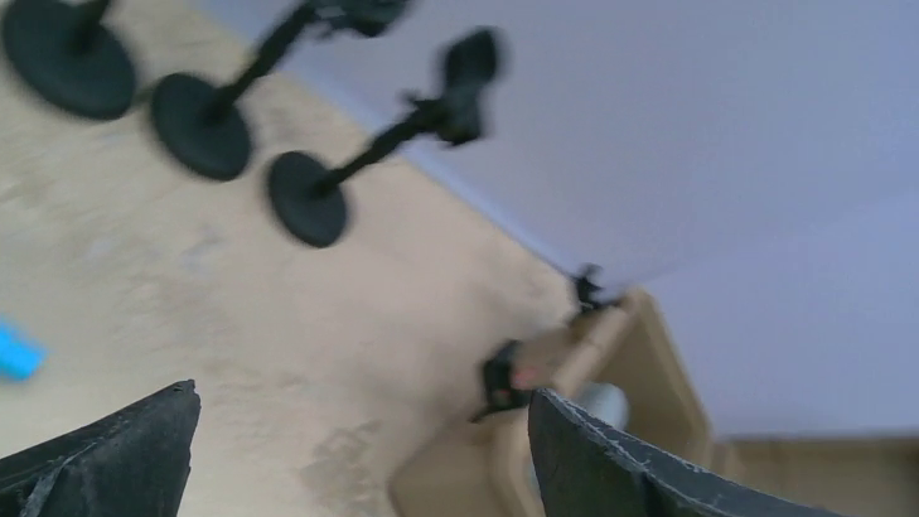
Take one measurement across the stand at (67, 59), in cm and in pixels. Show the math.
True span ≈ 9.2 cm
Edge pixels: (8, 59), (130, 59)
Span in the image = 130 - 8 = 122 px
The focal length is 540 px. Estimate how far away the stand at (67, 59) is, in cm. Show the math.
Distance = focal length · true span / span in the image = 540 · 9.2 / 122 = 40.7 cm
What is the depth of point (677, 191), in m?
0.801
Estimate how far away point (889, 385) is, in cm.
70.4
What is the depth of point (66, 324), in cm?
38.5
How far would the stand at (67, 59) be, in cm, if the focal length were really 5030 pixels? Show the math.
Distance = focal length · true span / span in the image = 5030 · 9.2 / 122 = 379.3 cm
